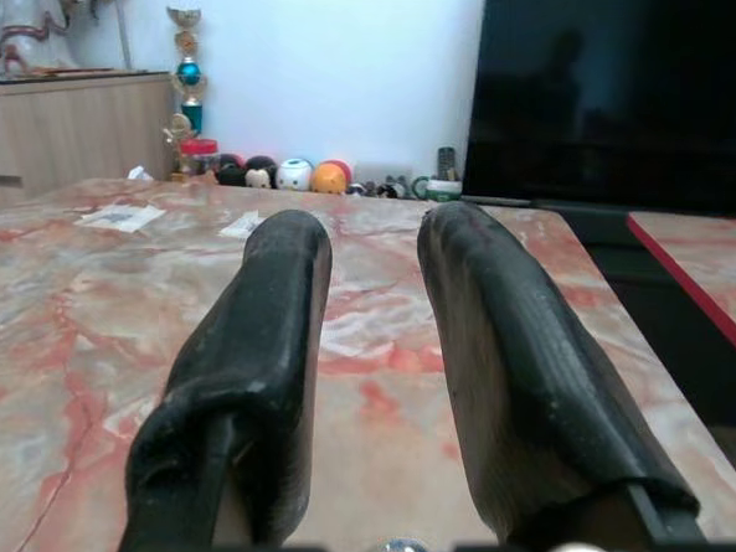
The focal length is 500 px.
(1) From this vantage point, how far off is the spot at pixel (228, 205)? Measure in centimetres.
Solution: About 81.5 centimetres from the camera.
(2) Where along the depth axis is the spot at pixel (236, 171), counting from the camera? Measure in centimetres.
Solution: About 136.8 centimetres.
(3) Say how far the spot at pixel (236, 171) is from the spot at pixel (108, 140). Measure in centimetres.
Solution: Somewhere around 32.5 centimetres.
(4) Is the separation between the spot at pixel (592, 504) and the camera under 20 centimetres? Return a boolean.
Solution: True
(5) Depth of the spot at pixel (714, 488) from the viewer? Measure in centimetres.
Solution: I'd say 31.4 centimetres.
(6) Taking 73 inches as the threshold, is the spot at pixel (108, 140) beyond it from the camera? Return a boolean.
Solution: False
